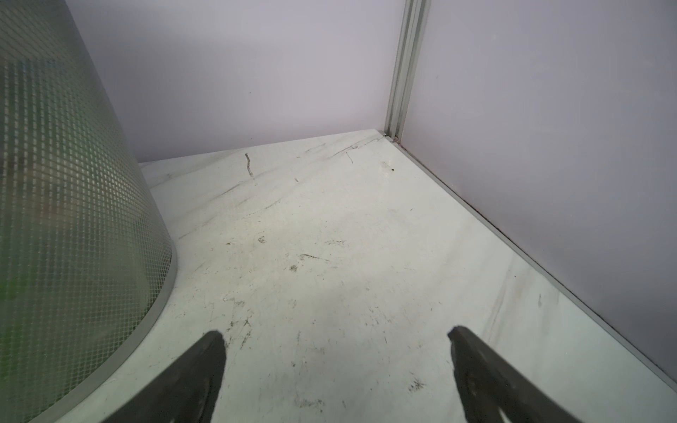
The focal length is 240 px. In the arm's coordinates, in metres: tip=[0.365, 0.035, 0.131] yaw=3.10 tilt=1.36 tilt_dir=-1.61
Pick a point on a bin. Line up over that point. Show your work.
Bin: pixel (73, 183)
Going straight down, the gripper lands at: (331, 418)
Error right in the image ≈ -0.152 m
Error up in the image ≈ 0.076 m
Image right, in the arm's axes = (cos(yaw), sin(yaw)) = (cos(3.10), sin(3.10)) = (-0.999, 0.042)
Image up, in the arm's axes = (-sin(yaw), cos(yaw)) = (-0.042, -0.999)
Move = error right × image right + error up × image up = -0.152 × (-0.999, 0.042) + 0.076 × (-0.042, -0.999) = (0.149, -0.082) m
Target = tip + move = (0.365, 0.035) + (0.149, -0.082) = (0.514, -0.047) m
Distance to move = √(0.149² + (-0.082)²) = 0.170 m
Already lined up (within 0.02 m)? 0.170 ≥ 0.02, so no
